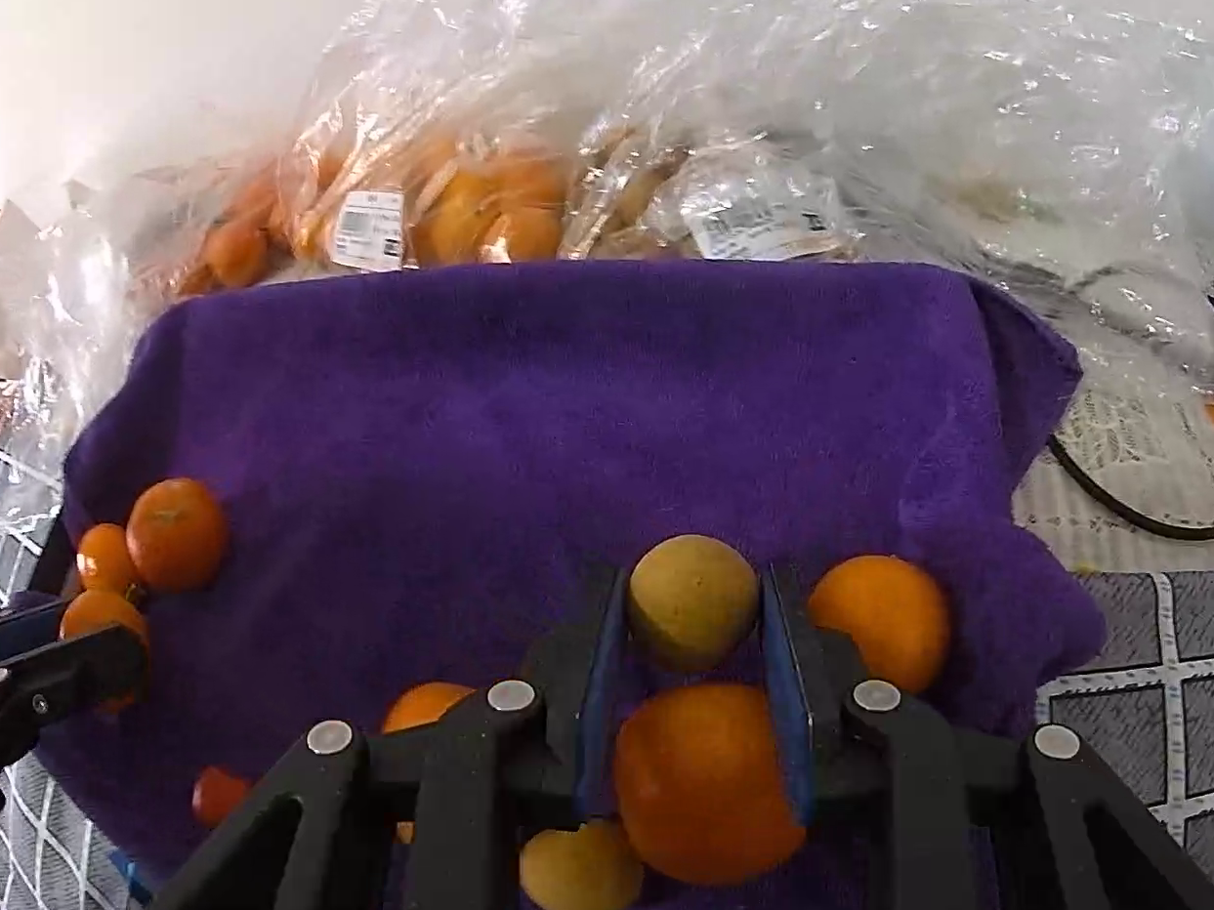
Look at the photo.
### What does the round yellow-green fruit at (693, 587) measure across? Report lengths in mm. Digits only.
25

### The round yellow-green fruit at (693, 587) is how far from the camera? Report lengths in mm. Digits only.
108

### How much distance lies between the purple towel at (417, 450) and the round yellow-green fruit at (693, 587), point to point? Report lengths in mm. Digits only.
118

### What's the depth of the purple towel in this frame? Report lengths in mm. Digits only.
181

